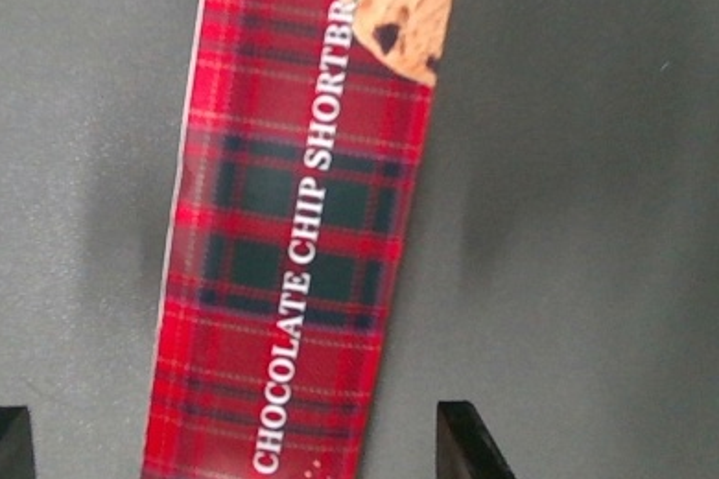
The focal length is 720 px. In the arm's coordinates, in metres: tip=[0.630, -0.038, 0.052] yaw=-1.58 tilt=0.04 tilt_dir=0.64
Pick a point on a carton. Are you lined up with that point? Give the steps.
Carton: at (303, 244)
Where the gripper would land: (228, 408)
Offset right in the picture ≈ 0.017 m
Offset up in the picture ≈ 0.048 m
Picture right, in the arm's axes = (cos(yaw), sin(yaw)) = (cos(-1.58), sin(-1.58)) = (-0.009, -1.000)
Picture up, in the arm's axes = (-sin(yaw), cos(yaw)) = (1.000, -0.009)
Move = offset right · picture right + offset up · picture up = 0.017 · (-0.009, -1.000) + 0.048 · (1.000, -0.009) = (0.048, -0.017) m
New position = tip + move = (0.630, -0.038) + (0.048, -0.017) = (0.678, -0.055) m
Distance to move = √(0.048² + (-0.017)²) = 0.051 m
Lined up (within 0.02 m)? 0.051 ≥ 0.02, so no
